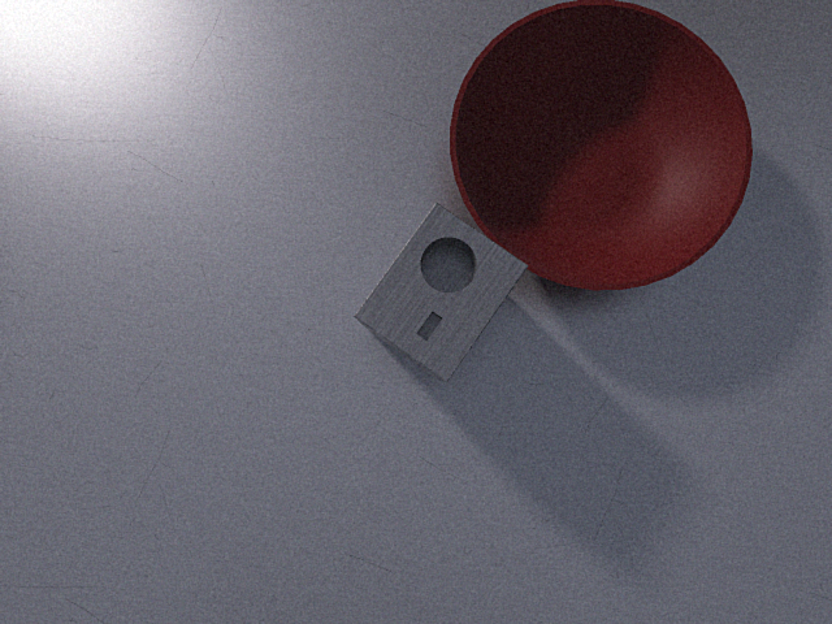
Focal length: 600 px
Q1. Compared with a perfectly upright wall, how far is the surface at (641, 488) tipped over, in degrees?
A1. Approx. 90 deg

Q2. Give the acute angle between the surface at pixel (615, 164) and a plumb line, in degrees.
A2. Approx. 90 deg

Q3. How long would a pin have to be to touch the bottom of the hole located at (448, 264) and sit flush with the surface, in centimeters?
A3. Approx. 1.7 cm

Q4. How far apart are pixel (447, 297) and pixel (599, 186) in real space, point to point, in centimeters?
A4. Approx. 13.3 cm

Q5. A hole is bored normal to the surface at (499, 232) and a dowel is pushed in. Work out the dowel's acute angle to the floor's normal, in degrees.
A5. Approx. 57 deg

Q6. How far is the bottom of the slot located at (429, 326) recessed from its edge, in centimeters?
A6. Approx. 0.6 cm

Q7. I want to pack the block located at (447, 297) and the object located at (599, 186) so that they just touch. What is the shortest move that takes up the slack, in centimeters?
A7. Approx. 0.6 cm

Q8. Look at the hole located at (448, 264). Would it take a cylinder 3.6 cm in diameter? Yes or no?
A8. No

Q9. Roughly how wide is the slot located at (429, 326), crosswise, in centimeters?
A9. Approx. 0.5 cm

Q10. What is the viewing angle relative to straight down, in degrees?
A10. Approx. 6 deg

